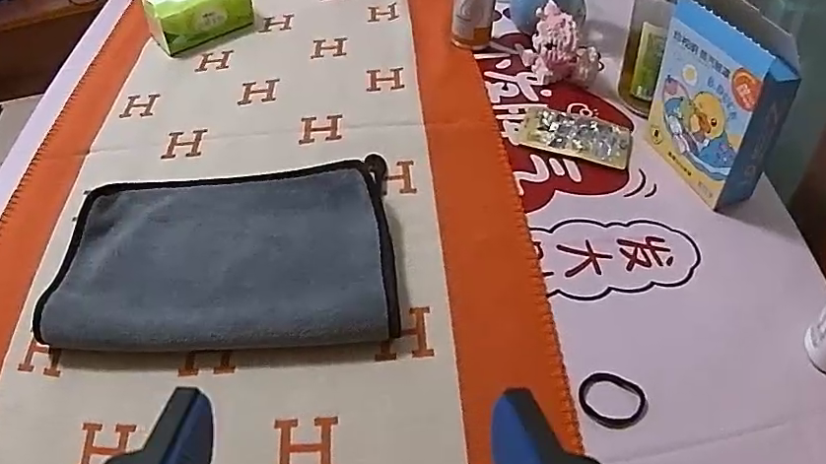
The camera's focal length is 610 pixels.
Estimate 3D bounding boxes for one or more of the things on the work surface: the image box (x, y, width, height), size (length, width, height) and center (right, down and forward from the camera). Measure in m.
1. gray folded towel: [34, 156, 367, 197]; [0.289, 0.190, 0.028]; [-0.162, 0.020, 0.484] m

